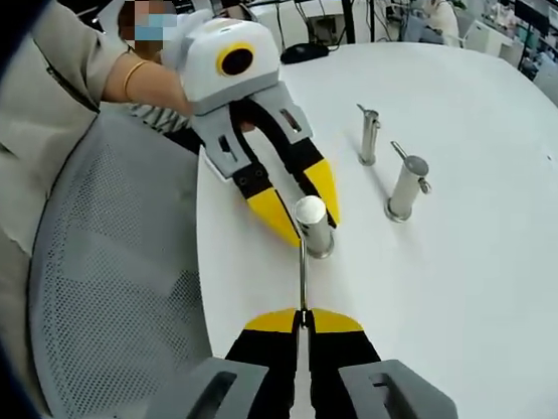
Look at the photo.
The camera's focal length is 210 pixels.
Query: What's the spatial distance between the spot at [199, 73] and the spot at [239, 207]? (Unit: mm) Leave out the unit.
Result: 142
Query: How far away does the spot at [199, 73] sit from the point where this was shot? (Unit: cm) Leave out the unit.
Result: 11.1
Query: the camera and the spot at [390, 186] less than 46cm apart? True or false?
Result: true
